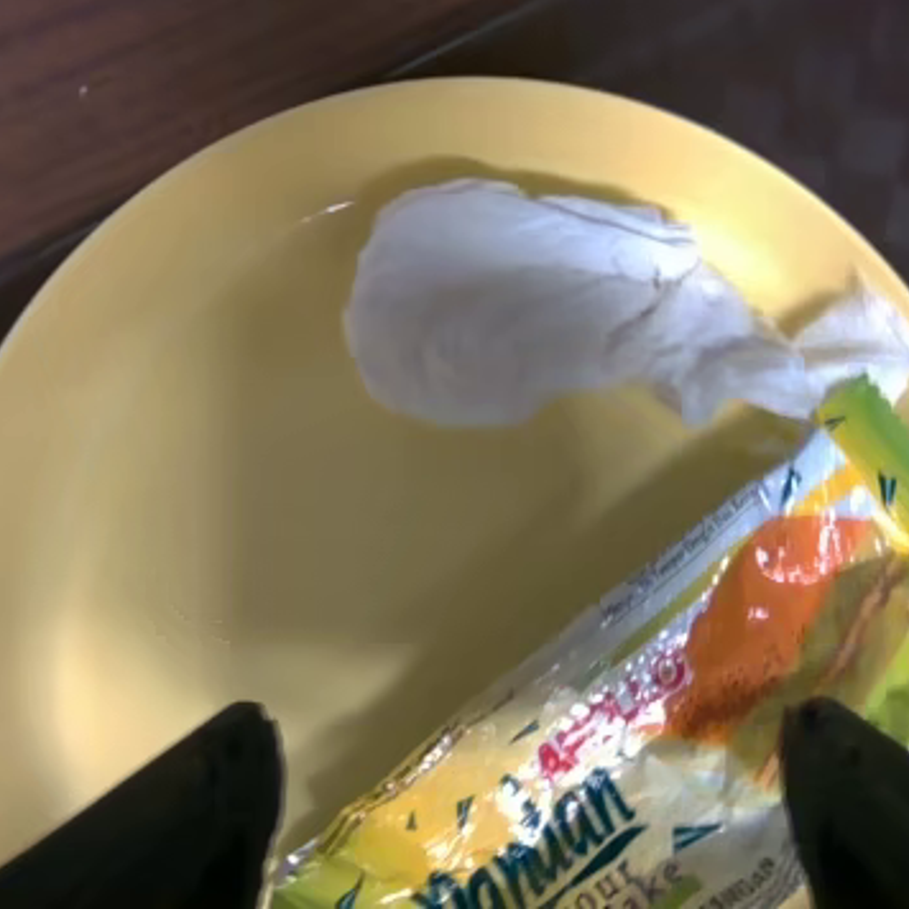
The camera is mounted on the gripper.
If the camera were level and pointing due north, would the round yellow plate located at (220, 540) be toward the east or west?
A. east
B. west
B
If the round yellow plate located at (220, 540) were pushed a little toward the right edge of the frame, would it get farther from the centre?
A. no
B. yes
A
